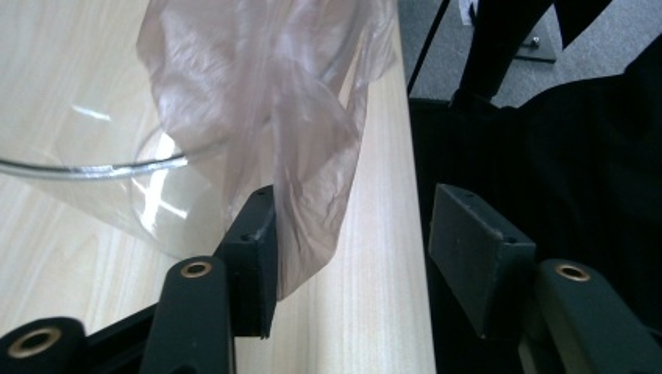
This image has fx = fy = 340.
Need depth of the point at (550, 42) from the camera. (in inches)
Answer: 50.6 in
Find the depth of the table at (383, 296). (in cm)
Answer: 23.4 cm
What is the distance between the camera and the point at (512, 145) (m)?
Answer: 0.354 m
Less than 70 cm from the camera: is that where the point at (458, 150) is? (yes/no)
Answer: yes
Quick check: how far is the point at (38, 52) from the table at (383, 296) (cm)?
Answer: 36.4 cm
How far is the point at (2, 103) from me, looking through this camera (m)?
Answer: 0.276 m
